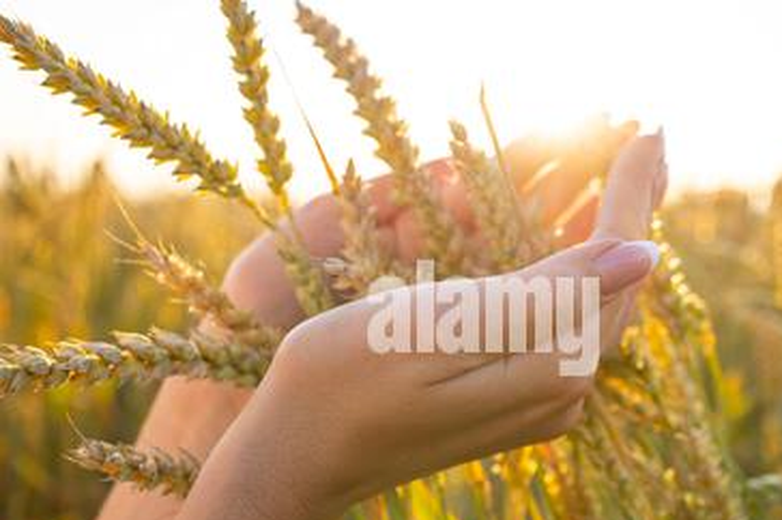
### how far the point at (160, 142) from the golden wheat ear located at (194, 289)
6 cm

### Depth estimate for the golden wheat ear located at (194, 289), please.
64 cm

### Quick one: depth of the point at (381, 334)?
60 cm

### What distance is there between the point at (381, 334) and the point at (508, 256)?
8 cm

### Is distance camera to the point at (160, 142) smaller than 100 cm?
yep

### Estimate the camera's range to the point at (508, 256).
66 cm

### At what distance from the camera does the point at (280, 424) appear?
62 cm

